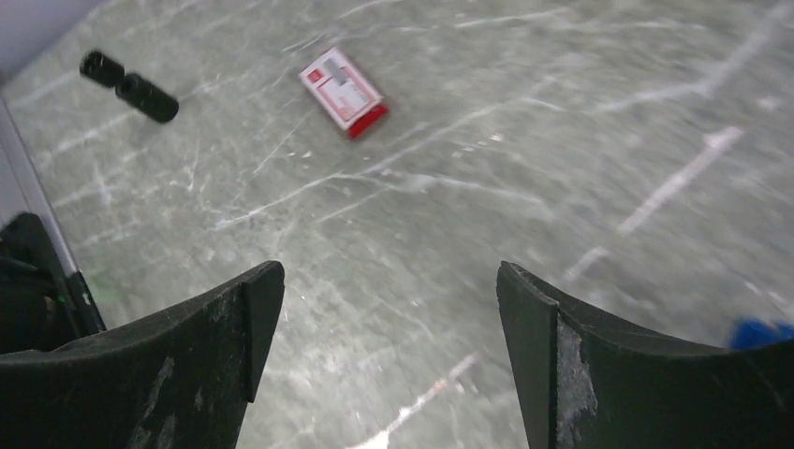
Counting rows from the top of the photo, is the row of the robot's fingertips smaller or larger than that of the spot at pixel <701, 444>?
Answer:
smaller
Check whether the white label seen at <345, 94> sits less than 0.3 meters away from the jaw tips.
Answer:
yep
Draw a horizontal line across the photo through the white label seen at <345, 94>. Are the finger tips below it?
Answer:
yep
